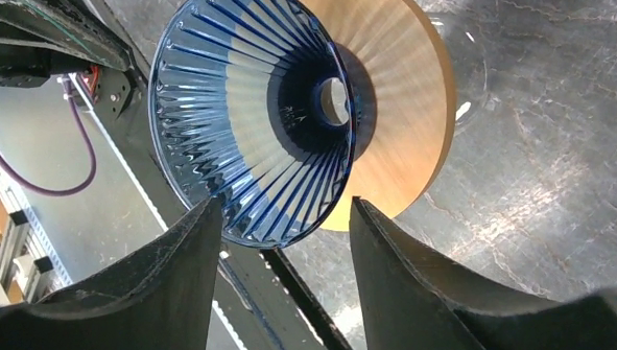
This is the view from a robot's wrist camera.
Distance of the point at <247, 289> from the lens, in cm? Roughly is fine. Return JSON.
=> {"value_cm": 50}
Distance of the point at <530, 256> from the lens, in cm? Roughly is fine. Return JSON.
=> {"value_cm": 31}
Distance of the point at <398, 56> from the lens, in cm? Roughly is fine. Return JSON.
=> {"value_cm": 18}
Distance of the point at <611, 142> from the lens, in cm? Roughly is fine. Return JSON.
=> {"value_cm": 27}
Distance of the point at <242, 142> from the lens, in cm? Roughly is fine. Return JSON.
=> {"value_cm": 21}
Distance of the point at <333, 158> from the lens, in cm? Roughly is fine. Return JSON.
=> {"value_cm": 20}
